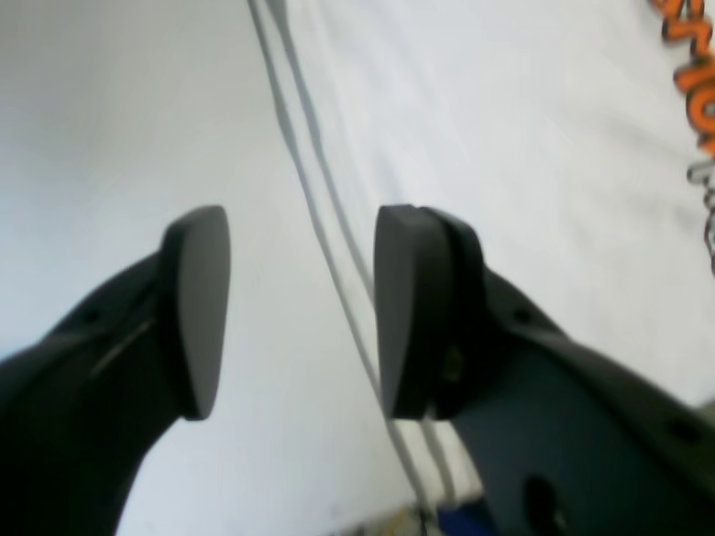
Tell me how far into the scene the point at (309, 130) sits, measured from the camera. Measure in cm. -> 20.6 cm
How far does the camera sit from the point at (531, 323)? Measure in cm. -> 8.6 cm
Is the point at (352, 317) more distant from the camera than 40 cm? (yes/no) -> no
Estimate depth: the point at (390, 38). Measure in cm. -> 22.9 cm
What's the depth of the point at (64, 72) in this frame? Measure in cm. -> 16.7 cm
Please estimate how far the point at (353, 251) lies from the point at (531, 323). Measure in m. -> 0.129 m
